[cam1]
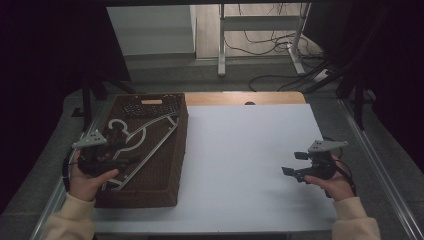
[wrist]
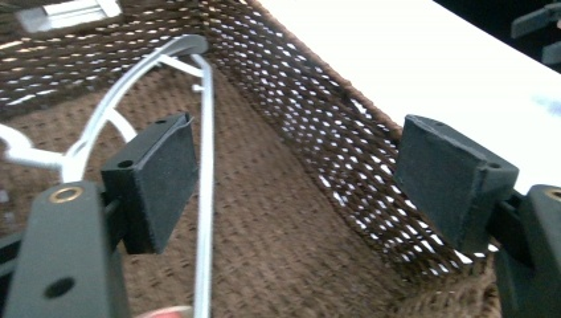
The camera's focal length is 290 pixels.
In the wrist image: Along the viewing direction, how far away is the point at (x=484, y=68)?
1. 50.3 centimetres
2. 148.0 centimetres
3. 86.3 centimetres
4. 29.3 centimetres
1
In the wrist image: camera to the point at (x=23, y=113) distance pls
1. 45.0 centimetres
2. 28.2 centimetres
2
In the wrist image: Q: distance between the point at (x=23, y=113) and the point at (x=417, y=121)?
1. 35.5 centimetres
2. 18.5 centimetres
1
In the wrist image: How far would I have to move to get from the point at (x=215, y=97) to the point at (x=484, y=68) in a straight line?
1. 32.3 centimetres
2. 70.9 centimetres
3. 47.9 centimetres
3
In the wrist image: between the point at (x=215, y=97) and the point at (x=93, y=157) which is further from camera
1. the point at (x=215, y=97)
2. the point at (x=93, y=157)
1
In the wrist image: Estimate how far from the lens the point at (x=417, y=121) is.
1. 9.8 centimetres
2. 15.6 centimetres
1
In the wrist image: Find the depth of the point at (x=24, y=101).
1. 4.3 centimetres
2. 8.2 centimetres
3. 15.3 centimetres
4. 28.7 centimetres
4
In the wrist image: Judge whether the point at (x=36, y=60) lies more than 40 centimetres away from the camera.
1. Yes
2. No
2
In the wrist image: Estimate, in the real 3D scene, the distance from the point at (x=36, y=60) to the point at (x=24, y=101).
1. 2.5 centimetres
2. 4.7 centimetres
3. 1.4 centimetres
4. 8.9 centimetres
2
